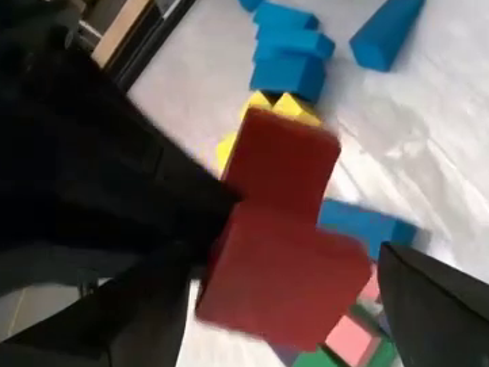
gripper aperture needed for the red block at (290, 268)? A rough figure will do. 0.03 m, roughly.
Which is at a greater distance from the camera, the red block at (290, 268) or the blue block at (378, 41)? The blue block is further.
